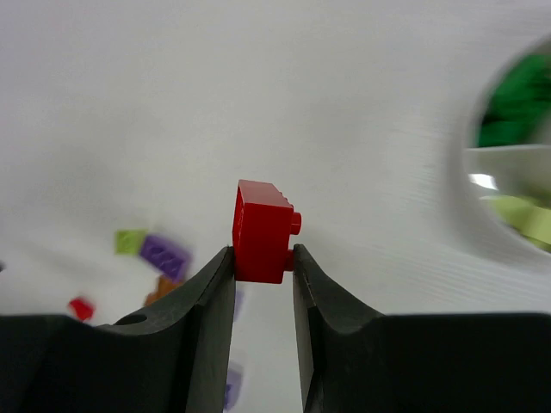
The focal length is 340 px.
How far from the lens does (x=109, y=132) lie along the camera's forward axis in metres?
0.455

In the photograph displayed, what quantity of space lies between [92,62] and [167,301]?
501 millimetres

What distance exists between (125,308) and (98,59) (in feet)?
1.116

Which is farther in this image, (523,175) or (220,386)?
(523,175)

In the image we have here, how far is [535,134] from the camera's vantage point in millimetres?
224

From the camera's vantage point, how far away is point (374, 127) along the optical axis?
0.329m

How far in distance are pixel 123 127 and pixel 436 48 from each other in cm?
37.7

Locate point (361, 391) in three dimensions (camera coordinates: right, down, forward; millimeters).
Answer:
(10, 22, 42)

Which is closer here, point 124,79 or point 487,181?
point 487,181

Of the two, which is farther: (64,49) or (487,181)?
(64,49)

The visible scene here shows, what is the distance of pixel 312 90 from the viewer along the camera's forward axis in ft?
1.160

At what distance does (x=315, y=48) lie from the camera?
0.353 m

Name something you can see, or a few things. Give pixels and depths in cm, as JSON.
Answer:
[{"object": "red lego", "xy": [261, 232], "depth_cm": 13.4}, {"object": "dish", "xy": [508, 163], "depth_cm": 21.7}]

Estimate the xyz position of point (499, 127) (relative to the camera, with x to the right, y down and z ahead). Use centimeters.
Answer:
(15.3, -5.6, 23.2)

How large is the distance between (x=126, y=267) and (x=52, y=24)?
0.383 meters

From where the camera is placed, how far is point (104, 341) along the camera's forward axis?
0.040 m

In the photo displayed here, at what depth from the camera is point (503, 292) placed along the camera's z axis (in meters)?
0.287

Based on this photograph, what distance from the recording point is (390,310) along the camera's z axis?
0.320 meters
